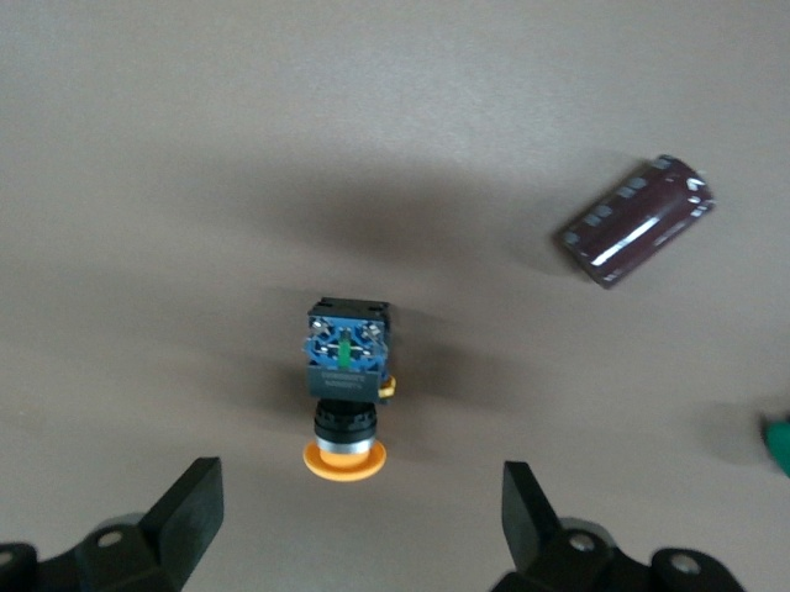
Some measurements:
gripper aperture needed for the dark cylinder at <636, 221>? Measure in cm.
3.1 cm.
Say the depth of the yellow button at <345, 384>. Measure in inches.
8.2 in.
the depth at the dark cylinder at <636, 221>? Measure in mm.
184 mm.
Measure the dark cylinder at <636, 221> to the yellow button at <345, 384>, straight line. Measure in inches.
5.3 in.
